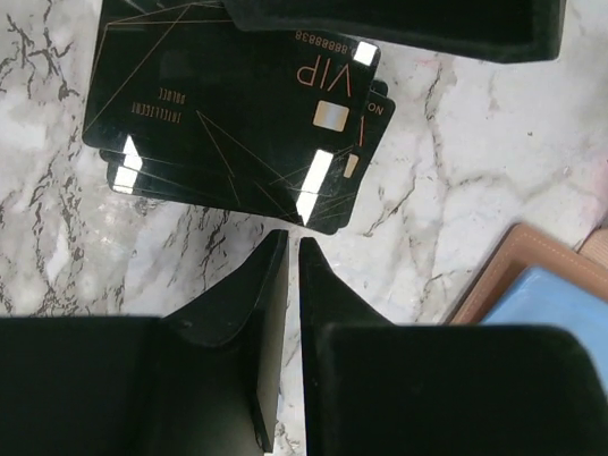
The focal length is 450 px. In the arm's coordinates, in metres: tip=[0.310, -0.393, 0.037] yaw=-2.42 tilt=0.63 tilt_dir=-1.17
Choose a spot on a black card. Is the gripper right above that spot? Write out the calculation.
Black card: at (191, 90)
Spot straight below the gripper: (283, 232)
Error right in the image ~ -0.028 m
Error up in the image ~ 0.051 m
Image right, in the arm's axes = (cos(yaw), sin(yaw)) = (cos(-2.42), sin(-2.42)) = (-0.751, -0.661)
Image up, in the arm's axes = (-sin(yaw), cos(yaw)) = (0.661, -0.751)
Move = error right * image right + error up * image up = -0.028 * (-0.751, -0.661) + 0.051 * (0.661, -0.751) = (0.055, -0.020) m
New position = tip + move = (0.310, -0.393) + (0.055, -0.020) = (0.365, -0.413) m
Distance to move = sqrt(0.055**2 + (-0.020)**2) = 0.059 m
Lined up (within 0.02 m)? 0.059 >= 0.02, so no
